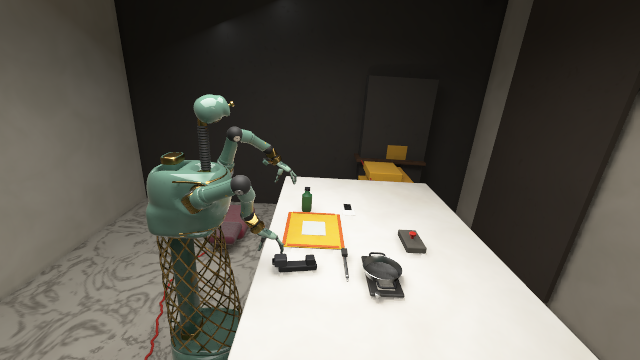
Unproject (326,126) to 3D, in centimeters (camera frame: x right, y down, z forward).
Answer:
(7.5, -61.8, 329.7)

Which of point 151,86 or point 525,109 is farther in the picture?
point 151,86

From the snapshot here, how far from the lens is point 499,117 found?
291.4cm

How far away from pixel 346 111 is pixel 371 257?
224.3cm

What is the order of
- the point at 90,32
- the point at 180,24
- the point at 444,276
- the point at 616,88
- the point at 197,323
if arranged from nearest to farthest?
1. the point at 444,276
2. the point at 197,323
3. the point at 616,88
4. the point at 90,32
5. the point at 180,24

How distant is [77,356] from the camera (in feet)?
5.300

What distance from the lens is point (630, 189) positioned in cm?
167.9

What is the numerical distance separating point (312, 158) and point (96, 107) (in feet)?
7.200

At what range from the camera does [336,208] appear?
6.143 ft

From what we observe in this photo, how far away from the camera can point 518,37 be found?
2697mm

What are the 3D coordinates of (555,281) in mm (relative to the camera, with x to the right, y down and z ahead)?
(1739, 749, 2105)

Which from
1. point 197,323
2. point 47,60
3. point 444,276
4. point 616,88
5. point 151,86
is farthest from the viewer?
point 151,86

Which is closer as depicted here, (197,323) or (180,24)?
(197,323)

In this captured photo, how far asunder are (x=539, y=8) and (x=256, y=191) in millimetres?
3280

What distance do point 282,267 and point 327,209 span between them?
0.681m

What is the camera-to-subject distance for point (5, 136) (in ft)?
6.295

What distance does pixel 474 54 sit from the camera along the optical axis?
304.0cm

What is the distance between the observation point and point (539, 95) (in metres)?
2.315

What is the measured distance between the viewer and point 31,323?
5.898 ft

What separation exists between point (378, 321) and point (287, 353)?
0.341 m

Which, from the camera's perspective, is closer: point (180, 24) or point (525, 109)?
point (525, 109)

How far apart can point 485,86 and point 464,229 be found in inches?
86.21

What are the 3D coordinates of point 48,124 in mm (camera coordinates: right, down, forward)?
(-2116, -433, 2223)
